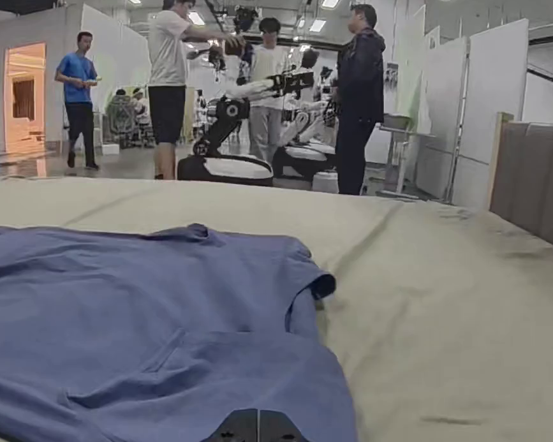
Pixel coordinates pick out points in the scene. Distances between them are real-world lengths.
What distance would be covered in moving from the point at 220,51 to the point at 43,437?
2663 mm

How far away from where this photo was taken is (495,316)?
45.2 cm

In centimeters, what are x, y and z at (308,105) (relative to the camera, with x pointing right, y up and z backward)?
(37.0, 133.4, -406.8)

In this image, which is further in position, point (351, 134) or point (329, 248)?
point (351, 134)

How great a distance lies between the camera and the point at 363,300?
47.3cm

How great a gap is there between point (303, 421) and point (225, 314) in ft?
0.61

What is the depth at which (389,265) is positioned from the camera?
0.61m

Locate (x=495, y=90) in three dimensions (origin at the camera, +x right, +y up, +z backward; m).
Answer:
(1.857, 1.160, -2.647)

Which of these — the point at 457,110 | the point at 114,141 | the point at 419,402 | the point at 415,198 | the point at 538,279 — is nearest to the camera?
the point at 419,402

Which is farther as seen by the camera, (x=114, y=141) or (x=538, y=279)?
(x=114, y=141)

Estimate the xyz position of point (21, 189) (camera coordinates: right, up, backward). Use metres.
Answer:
(-0.838, 0.127, -1.008)

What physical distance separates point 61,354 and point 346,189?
2653 mm

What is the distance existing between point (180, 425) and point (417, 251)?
1.938 feet

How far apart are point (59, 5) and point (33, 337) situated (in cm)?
850.1

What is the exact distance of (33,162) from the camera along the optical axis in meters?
5.15

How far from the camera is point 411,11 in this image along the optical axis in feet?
18.20

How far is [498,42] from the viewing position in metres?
2.53

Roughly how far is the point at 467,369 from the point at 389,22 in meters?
6.74

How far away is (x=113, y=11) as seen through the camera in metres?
6.92

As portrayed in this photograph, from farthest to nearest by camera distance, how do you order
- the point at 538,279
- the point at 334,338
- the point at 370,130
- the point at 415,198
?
the point at 415,198 → the point at 370,130 → the point at 538,279 → the point at 334,338

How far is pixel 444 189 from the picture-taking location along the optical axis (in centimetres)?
364.5

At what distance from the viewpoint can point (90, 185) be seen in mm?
1092

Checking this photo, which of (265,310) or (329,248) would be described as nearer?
(265,310)
